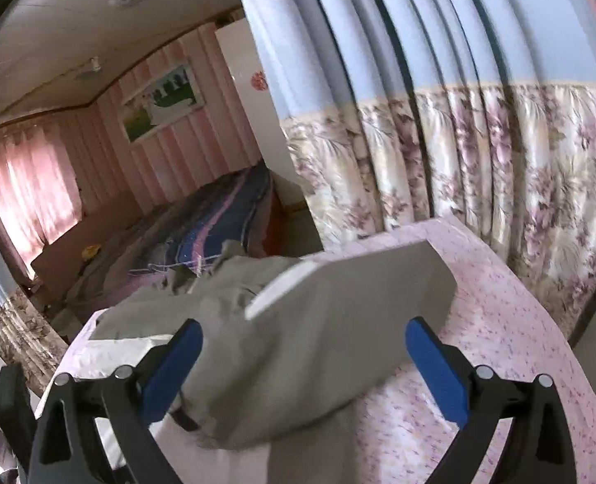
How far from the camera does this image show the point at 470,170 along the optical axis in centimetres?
36.9

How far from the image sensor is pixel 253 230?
1.43 meters

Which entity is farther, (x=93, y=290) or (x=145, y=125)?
(x=145, y=125)

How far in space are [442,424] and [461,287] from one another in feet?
0.59

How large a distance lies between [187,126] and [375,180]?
3129 mm

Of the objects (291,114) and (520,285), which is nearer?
(520,285)

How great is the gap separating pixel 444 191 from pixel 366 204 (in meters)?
0.16

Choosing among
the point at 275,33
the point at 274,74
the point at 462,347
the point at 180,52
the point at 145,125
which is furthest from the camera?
the point at 145,125

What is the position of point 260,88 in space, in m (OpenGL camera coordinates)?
(-0.374, 1.484, -2.120)

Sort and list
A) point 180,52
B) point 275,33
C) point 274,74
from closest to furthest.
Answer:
point 275,33 < point 274,74 < point 180,52

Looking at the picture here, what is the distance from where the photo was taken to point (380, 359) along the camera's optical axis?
20.9 centimetres

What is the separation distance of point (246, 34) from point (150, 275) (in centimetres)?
232.4

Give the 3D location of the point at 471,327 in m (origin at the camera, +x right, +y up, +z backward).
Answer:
(0.192, -0.094, -0.221)

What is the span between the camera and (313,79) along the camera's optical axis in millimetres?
324

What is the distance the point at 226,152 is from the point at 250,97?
3.156ft

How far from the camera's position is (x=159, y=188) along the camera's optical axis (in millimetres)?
3164

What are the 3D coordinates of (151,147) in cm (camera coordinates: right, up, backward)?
(-200.2, 129.0, -287.8)

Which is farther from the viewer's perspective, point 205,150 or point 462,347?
point 205,150

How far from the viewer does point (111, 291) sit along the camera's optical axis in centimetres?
146.2

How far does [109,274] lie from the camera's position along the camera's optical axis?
1587mm

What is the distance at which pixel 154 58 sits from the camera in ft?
7.43

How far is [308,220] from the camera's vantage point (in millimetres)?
2395

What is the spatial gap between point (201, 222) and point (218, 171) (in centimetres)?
166.0
